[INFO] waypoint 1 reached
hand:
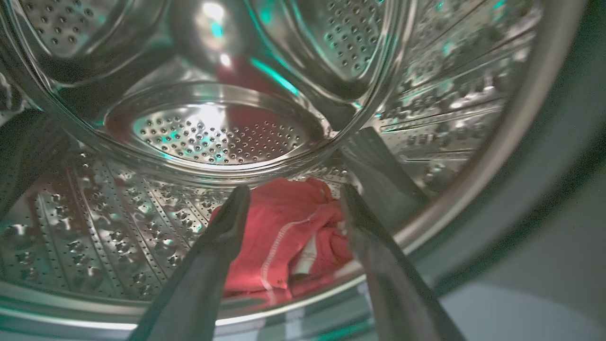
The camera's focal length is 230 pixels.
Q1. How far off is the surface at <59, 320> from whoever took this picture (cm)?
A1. 14.8 cm.

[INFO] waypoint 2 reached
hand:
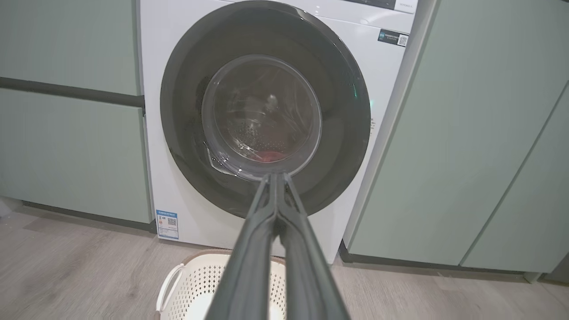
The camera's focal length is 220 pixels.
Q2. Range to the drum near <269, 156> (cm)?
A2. 61.9 cm.

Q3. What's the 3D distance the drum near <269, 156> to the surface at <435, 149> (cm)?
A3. 44.8 cm.

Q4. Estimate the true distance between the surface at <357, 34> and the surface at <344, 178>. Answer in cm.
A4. 31.7 cm.

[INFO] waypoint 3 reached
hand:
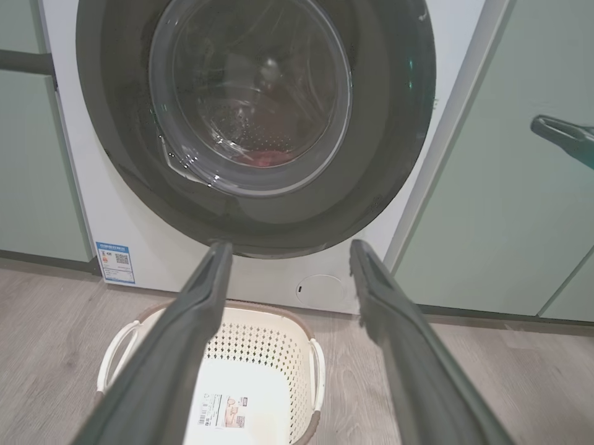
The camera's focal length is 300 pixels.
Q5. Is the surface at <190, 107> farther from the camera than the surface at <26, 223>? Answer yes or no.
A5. No.

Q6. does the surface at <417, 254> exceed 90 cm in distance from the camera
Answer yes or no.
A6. No.

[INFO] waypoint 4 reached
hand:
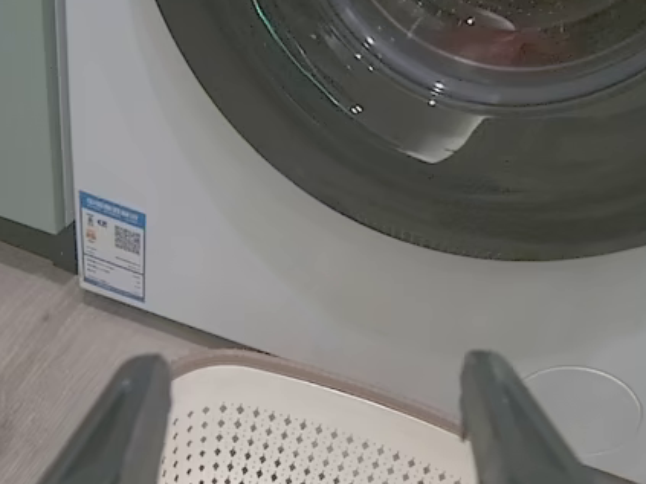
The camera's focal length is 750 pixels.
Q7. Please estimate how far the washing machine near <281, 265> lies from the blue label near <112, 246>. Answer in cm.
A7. 17.4 cm.

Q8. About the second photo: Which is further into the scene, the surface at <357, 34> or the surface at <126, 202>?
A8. The surface at <126, 202>.

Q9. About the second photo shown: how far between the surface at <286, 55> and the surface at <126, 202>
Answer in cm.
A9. 65.4 cm.

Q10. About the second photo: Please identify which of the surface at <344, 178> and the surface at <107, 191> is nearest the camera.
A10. The surface at <344, 178>.

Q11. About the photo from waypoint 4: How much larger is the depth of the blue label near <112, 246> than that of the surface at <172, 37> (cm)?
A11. 19.0 cm.

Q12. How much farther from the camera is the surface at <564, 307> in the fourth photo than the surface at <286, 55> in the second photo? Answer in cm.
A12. 12.1 cm.

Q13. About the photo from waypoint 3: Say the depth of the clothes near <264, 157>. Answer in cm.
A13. 53.9 cm.

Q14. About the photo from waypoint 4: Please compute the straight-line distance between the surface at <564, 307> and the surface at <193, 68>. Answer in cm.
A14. 34.0 cm.

